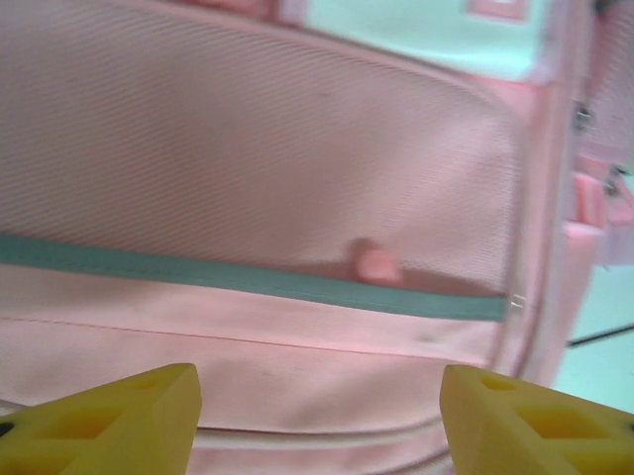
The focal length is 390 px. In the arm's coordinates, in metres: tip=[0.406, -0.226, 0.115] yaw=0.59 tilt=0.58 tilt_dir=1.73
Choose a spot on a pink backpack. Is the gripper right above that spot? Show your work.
Pink backpack: pixel (320, 218)
Going straight down, the gripper lands at: (281, 340)
Error right in the image ≈ 0.013 m
Error up in the image ≈ 0.045 m
Image right, in the arm's axes = (cos(yaw), sin(yaw)) = (cos(0.59), sin(0.59)) = (0.831, 0.556)
Image up, in the arm's axes = (-sin(yaw), cos(yaw)) = (-0.556, 0.831)
Move = error right * image right + error up * image up = 0.013 * (0.831, 0.556) + 0.045 * (-0.556, 0.831) = (-0.014, 0.045) m
Goal = tip + move = (0.406, -0.226) + (-0.014, 0.045) = (0.392, -0.181) m
Distance to move = sqrt((-0.014)^2 + 0.045^2) = 0.047 m
Lined up (within 0.02 m)? 0.047 >= 0.02, so no
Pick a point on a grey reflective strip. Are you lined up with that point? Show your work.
Grey reflective strip: pixel (18, 251)
Going straight down, the gripper lands at: (281, 340)
Error right in the image ≈ -0.086 m
Error up in the image ≈ 0.033 m
Image right, in the arm's axes = (cos(yaw), sin(yaw)) = (cos(0.59), sin(0.59)) = (0.831, 0.556)
Image up, in the arm's axes = (-sin(yaw), cos(yaw)) = (-0.556, 0.831)
Move = error right * image right + error up * image up = -0.086 * (0.831, 0.556) + 0.033 * (-0.556, 0.831) = (-0.090, -0.020) m
Goal = tip + move = (0.406, -0.226) + (-0.090, -0.020) = (0.316, -0.246) m
Distance to move = sqrt((-0.090)^2 + (-0.020)^2) = 0.092 m
Lined up (within 0.02 m)? 0.092 >= 0.02, so no
